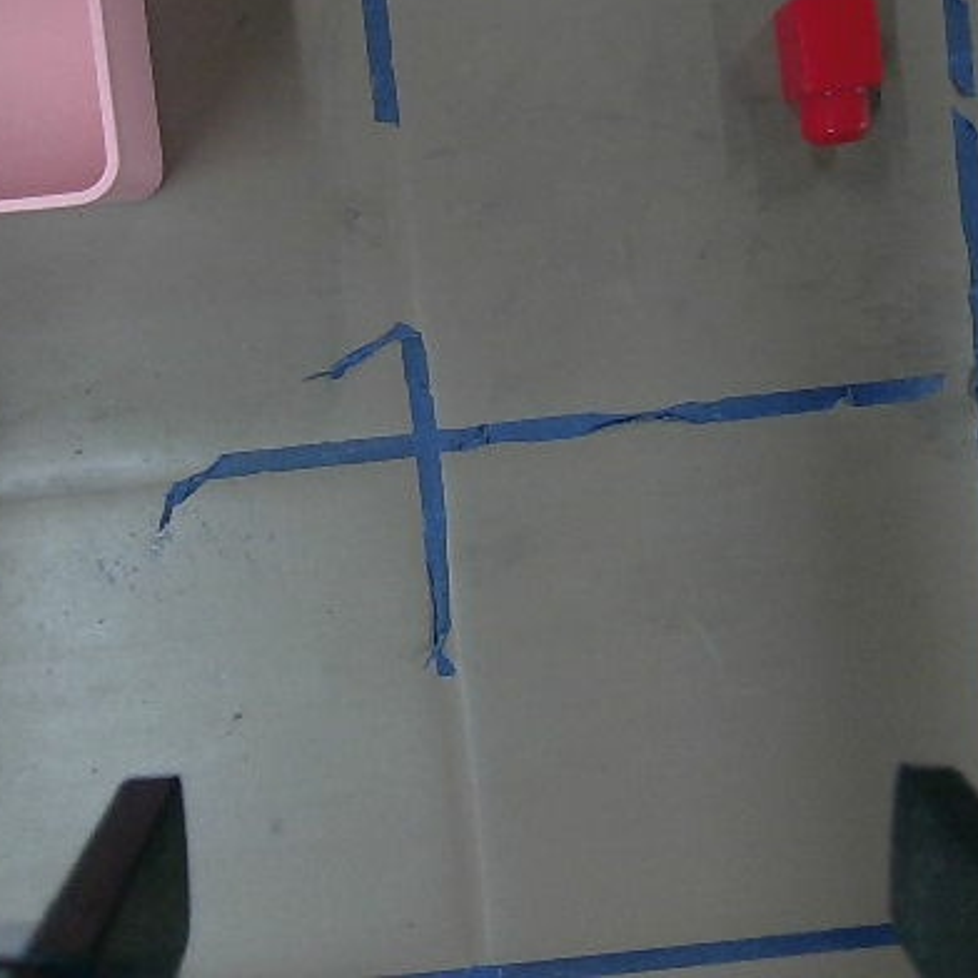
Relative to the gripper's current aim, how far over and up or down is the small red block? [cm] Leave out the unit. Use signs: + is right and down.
13.5, -14.9
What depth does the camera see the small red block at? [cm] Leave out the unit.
44.6
